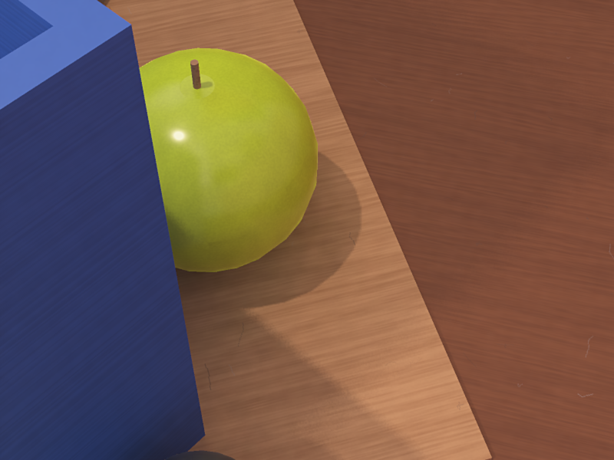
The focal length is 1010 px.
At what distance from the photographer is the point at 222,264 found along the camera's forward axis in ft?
1.08

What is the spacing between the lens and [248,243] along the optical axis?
322 millimetres

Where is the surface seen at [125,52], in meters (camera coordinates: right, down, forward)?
(-0.033, -0.033, 0.186)

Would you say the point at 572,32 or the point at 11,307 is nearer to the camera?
the point at 11,307

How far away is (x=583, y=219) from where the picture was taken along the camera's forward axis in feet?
1.23

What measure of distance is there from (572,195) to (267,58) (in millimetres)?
137

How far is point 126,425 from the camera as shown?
27.3 cm

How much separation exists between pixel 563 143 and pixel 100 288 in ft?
0.76

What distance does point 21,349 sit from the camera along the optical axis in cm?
21.5

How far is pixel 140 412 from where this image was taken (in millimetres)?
275

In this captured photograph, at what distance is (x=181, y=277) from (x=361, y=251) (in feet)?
0.21

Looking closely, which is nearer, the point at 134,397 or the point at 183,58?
the point at 134,397

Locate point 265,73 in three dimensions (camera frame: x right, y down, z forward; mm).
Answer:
(-14, -50, 326)

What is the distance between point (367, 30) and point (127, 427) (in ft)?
0.74

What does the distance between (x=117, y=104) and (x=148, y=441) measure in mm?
129

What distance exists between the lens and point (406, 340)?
340 mm

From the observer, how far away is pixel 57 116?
0.597 ft

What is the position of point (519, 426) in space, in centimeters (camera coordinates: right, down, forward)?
(6.8, 6.3, 32.3)

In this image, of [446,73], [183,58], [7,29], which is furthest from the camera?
[446,73]

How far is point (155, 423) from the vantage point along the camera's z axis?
0.939ft

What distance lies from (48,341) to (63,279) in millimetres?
18

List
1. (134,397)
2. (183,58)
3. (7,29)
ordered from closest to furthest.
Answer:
(7,29)
(134,397)
(183,58)

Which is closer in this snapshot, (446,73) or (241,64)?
(241,64)
